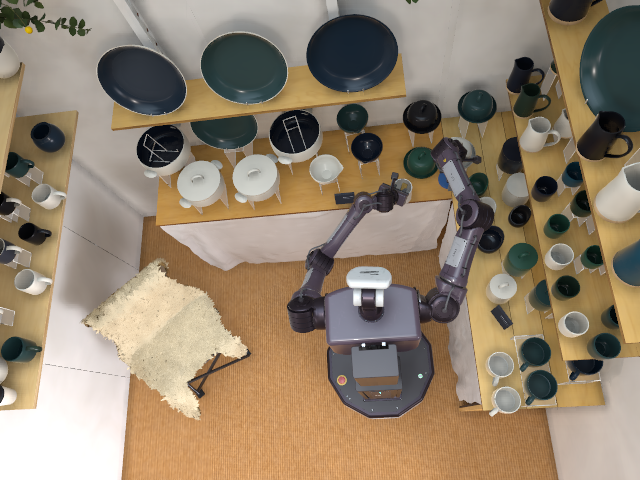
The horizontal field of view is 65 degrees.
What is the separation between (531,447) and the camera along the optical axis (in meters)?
2.44

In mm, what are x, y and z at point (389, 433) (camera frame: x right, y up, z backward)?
(353, -982, -2549)

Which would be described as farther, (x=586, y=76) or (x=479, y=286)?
(x=479, y=286)

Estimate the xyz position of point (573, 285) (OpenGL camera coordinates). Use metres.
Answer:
(0.753, -0.135, -1.492)

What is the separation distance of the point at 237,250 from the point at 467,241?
145.6 centimetres

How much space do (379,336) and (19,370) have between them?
1167mm

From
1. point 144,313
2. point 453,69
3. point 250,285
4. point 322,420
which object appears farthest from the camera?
point 250,285

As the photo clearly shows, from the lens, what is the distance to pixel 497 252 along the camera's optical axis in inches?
79.52

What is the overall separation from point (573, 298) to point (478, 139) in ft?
3.02

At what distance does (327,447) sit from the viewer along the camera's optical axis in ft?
8.42

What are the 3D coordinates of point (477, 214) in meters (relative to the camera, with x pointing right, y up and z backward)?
(0.475, 0.077, -1.514)

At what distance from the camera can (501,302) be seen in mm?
1920

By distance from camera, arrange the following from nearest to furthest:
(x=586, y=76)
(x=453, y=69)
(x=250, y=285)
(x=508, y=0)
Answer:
(x=586, y=76), (x=508, y=0), (x=453, y=69), (x=250, y=285)

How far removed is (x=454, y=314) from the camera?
156.5 cm

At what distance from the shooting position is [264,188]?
2035mm

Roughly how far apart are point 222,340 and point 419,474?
46.11 inches

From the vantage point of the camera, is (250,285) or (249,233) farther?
(250,285)

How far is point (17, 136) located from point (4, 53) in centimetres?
43.7

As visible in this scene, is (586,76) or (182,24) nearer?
(586,76)

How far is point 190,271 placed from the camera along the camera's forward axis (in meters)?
3.00

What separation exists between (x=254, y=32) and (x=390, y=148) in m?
0.81

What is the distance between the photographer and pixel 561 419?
2.27 metres

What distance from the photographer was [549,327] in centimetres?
189.8
